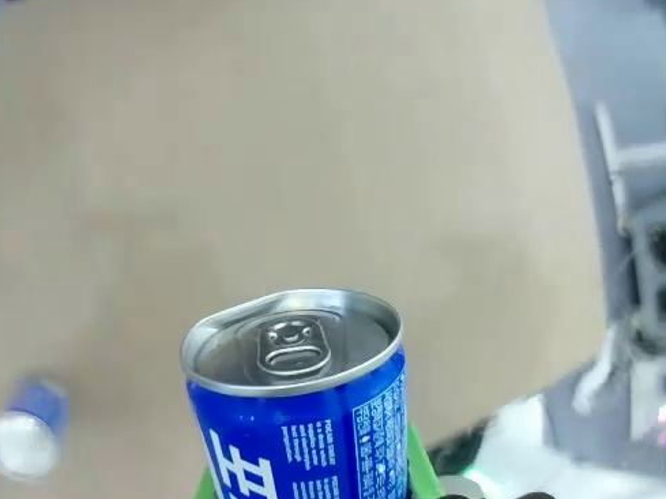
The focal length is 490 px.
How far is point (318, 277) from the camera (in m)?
0.51
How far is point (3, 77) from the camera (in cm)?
38.0
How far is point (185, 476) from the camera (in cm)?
49.1
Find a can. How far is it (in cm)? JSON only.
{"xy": [294, 372], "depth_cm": 9.6}
